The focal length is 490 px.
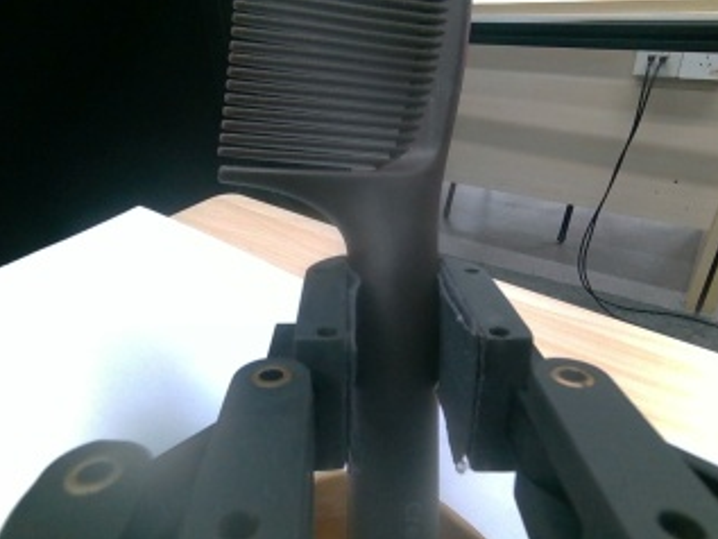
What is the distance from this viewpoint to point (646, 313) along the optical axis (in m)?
1.31

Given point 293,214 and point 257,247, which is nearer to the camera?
point 257,247

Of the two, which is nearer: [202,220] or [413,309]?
[413,309]

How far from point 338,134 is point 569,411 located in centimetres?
5.5

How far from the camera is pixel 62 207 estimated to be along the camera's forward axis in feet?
2.98

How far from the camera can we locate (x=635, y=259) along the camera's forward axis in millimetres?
1501

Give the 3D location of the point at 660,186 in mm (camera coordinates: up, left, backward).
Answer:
(198, -721, -1188)

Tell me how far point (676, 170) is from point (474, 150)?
50.8 centimetres

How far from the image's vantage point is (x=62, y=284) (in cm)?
37.3

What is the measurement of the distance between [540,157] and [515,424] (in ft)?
4.51

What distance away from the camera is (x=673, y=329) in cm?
125.9

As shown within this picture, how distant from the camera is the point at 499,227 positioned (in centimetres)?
175.4

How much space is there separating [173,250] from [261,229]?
91mm

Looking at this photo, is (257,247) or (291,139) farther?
(257,247)

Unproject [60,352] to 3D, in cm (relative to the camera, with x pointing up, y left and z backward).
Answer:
(-5.2, 18.9, -30.5)

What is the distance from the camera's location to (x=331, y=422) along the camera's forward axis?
0.07 metres

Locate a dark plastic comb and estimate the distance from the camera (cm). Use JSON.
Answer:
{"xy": [368, 168], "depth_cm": 8.3}

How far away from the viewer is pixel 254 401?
0.06 metres
